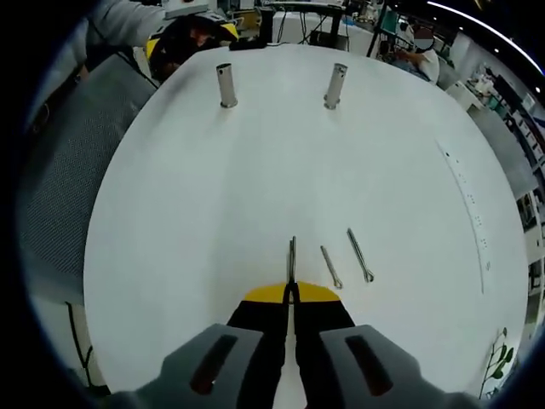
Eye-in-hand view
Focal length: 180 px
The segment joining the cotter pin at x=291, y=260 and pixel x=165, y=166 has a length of seventeen centimetres.
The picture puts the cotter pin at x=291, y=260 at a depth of fourteen centimetres.
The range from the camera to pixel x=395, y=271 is fourteen centimetres.
